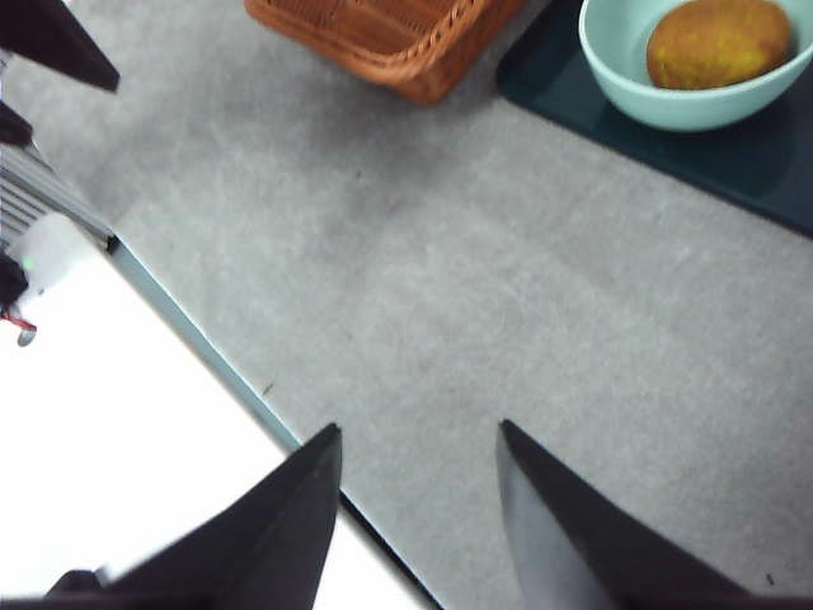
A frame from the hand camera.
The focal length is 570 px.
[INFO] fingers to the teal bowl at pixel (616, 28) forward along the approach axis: 262 millimetres.
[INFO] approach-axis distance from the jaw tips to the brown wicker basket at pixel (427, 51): 268 millimetres.
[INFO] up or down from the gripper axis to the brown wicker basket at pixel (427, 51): Up.
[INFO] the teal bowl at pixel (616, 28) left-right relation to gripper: Right.
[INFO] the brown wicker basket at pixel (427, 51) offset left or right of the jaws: Right 6 millimetres.
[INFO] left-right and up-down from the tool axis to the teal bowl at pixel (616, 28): Right 115 millimetres and up 100 millimetres.
